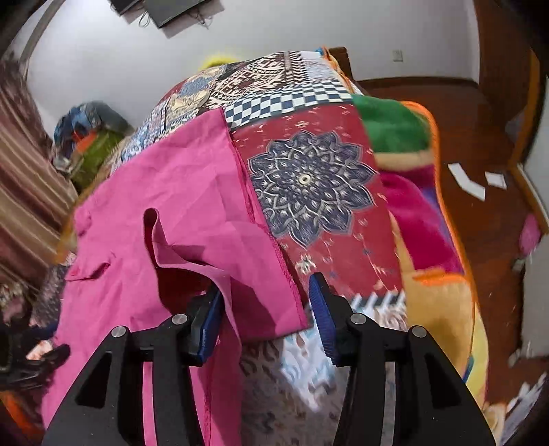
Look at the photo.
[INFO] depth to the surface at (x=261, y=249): 13.5 centimetres
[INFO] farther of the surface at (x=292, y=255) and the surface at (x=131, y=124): the surface at (x=131, y=124)
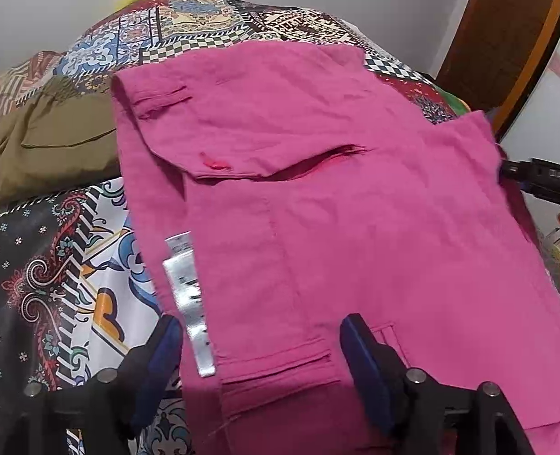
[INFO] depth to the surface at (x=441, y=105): 35.1 centimetres
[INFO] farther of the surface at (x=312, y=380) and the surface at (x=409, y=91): the surface at (x=409, y=91)
